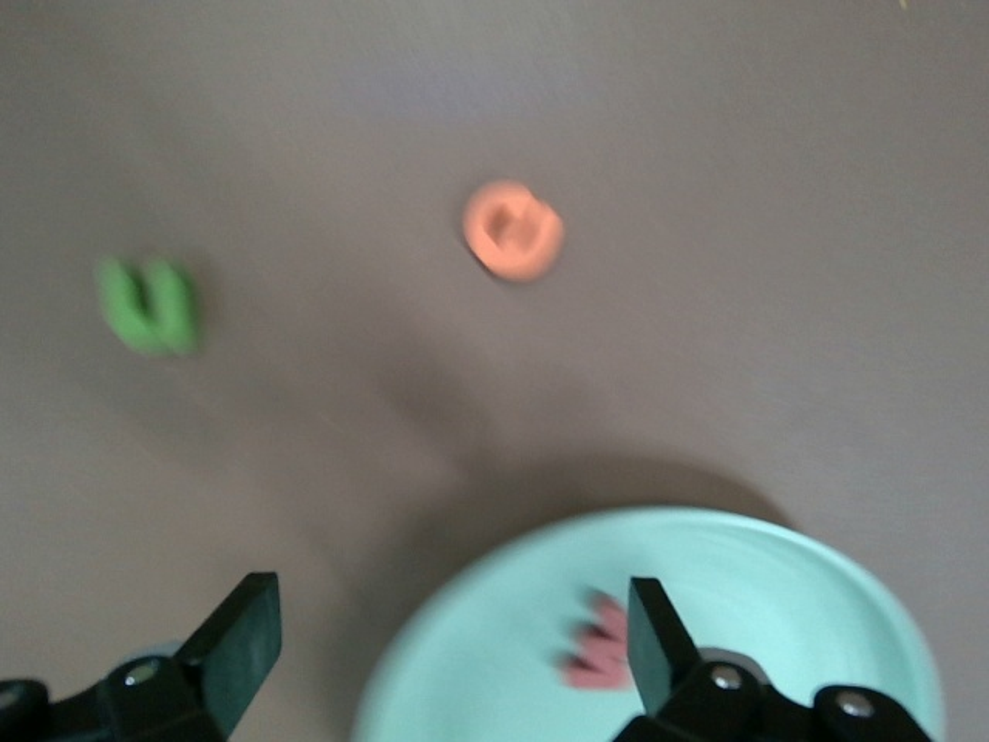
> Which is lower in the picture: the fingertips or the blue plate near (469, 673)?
the blue plate near (469, 673)
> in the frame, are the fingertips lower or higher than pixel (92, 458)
lower
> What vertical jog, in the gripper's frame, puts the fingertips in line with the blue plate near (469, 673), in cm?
5.5 down
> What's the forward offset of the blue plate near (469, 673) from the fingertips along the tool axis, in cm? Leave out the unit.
4.7
